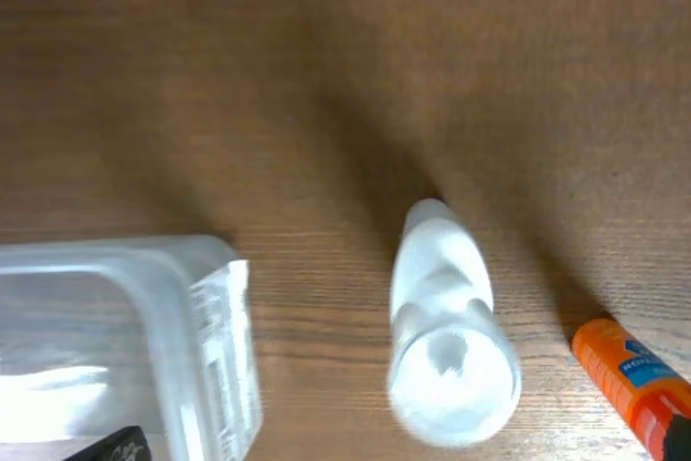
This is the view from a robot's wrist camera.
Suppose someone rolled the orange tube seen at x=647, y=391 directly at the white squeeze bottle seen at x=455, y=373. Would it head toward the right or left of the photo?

left

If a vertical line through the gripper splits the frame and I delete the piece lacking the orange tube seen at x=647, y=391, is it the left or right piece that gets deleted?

left

